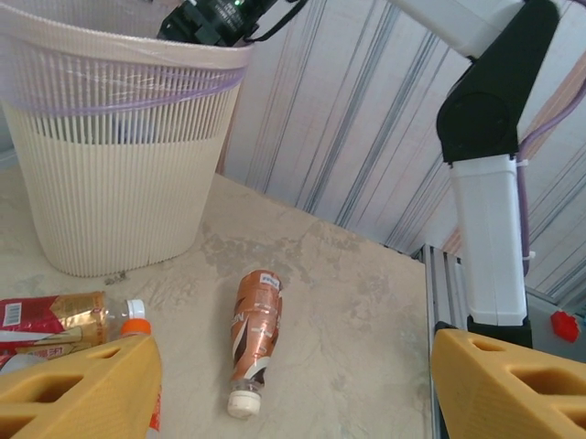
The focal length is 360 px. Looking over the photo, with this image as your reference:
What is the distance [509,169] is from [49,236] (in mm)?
487

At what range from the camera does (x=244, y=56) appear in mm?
357

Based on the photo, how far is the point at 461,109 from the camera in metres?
0.318

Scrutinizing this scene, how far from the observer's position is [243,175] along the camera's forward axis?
78.7 centimetres

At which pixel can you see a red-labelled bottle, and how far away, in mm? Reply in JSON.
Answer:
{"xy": [50, 320], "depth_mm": 332}

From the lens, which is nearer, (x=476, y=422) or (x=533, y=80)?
(x=476, y=422)

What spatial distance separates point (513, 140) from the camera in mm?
318

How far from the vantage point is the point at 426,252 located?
0.721 meters

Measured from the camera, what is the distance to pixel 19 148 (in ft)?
1.098

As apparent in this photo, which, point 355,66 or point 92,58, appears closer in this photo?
point 92,58

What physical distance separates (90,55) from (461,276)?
0.685 metres

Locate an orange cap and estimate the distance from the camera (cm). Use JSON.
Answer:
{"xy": [135, 326], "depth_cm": 36.9}

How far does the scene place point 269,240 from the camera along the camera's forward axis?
23.88 inches

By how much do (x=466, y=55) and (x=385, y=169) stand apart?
38.5 cm

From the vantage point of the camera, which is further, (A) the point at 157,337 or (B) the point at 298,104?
(B) the point at 298,104

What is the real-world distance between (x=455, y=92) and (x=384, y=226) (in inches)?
18.19

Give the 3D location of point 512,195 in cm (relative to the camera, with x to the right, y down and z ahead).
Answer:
(21.4, -2.1, 33.9)

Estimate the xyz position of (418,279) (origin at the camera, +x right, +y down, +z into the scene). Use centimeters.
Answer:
(23.5, 11.3, 64.6)

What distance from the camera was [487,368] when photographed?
6.9 cm
